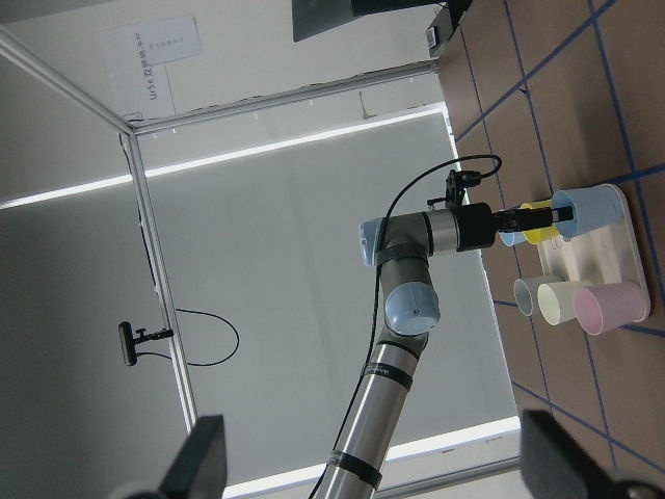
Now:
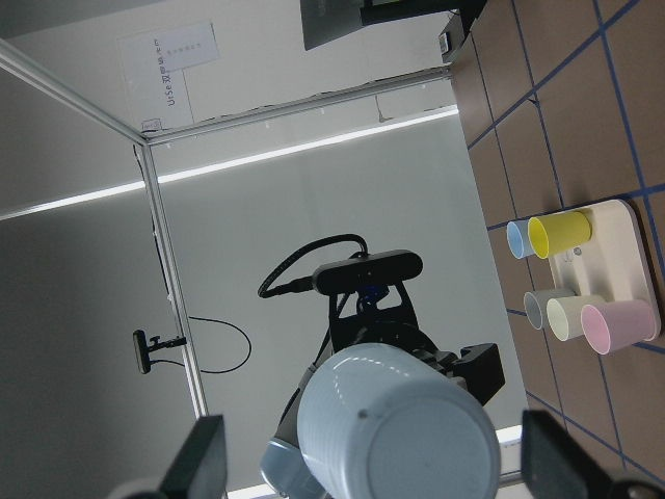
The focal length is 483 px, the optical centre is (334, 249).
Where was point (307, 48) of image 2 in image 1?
[296, 39]
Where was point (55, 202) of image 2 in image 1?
[37, 195]
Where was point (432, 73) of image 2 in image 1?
[420, 67]
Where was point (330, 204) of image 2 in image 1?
[315, 200]
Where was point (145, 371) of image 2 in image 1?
[131, 363]
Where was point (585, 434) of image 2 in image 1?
[572, 419]
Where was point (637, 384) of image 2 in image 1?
[625, 365]
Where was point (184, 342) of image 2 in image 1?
[171, 334]
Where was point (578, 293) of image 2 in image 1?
[567, 279]
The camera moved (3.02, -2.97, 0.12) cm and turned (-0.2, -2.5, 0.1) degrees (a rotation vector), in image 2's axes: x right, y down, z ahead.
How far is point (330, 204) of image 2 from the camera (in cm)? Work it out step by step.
Same point in image 1: (315, 200)
Lens distortion: small
Corrected for the turn = (315, 200) rotated by (0.2, 2.5, -0.1) degrees = (336, 198)
Parallax in x = 336 - 330 = 6 px, too small to triangulate
Estimated depth ~ 245.9 cm
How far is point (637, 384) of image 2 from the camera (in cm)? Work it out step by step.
Same point in image 1: (625, 365)
Lens distortion: small
Corrected for the turn = (625, 365) rotated by (0.2, 2.5, -0.1) degrees = (654, 366)
Parallax in y = 366 - 384 = -18 px
Pixels from centre = 366 - 249 = 117 px
Depth = (focal length * move down - pixels from centre * move ahead) / parallax = (483 * (-2.97) - 117 * 0.12) / (-18) = (-1434.51 - 14.04) / (-18) = -1448.55 / (-18) = 80.5 cm
